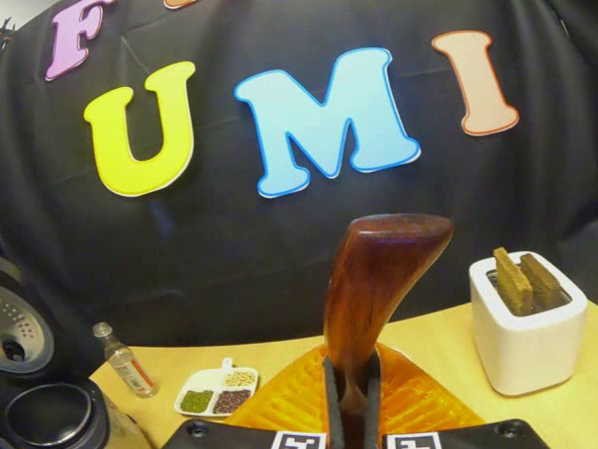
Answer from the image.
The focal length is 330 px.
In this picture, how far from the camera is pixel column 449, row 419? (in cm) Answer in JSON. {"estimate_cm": 7.3}
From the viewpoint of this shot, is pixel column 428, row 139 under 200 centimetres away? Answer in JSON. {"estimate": true}
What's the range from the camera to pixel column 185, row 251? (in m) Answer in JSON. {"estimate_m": 0.745}
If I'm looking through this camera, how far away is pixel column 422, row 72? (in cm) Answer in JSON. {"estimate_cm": 62.3}
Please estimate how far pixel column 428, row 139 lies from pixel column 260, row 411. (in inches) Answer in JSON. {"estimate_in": 27.4}
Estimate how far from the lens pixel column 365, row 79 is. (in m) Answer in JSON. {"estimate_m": 0.639}
